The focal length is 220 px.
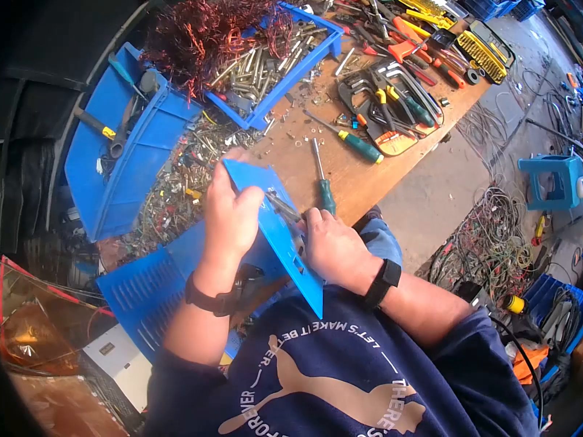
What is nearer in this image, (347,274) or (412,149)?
(347,274)

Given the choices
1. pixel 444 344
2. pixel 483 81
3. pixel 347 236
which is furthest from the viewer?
pixel 483 81

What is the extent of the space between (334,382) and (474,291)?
135.4cm

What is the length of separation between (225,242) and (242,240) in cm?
1.9

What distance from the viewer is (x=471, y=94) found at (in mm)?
371

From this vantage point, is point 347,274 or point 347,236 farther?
point 347,236

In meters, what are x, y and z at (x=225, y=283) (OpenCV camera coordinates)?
(-0.076, 0.073, 0.239)

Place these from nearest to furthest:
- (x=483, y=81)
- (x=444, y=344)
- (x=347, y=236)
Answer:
(x=444, y=344), (x=347, y=236), (x=483, y=81)

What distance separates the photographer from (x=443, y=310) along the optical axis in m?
0.201

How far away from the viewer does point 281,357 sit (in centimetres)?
23.7

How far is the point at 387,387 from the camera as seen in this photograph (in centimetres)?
15.1

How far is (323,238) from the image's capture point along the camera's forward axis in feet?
0.945

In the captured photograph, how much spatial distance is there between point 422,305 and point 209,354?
0.283 m

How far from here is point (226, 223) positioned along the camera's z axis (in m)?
0.215

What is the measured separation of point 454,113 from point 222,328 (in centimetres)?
65.3

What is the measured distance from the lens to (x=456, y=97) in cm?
38.2

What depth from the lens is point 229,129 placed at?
1.606ft

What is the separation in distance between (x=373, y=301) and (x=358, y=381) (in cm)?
10.2

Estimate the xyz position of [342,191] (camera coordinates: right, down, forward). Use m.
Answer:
(0.112, -0.061, 0.483)

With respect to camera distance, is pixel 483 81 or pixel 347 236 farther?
pixel 483 81

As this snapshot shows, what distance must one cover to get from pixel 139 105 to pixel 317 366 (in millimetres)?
796

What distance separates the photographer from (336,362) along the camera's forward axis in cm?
20.4

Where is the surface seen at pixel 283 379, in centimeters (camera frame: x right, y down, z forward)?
(-1.3, 18.2, 20.5)
